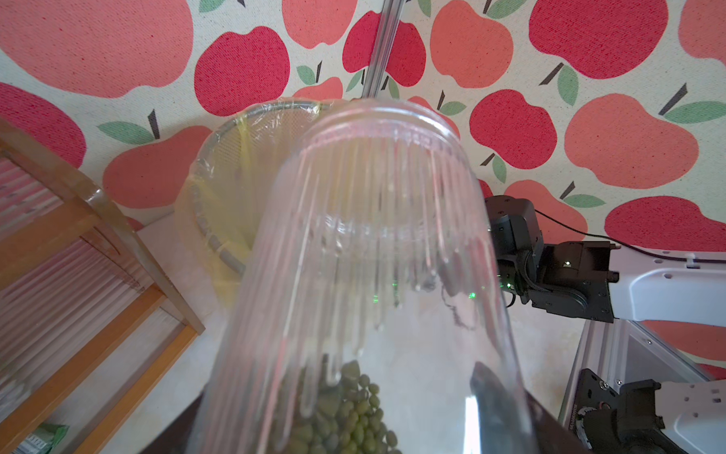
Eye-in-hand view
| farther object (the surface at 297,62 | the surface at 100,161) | The surface at 297,62 |
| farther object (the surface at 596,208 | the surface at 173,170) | The surface at 596,208 |
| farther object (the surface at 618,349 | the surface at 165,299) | The surface at 618,349 |
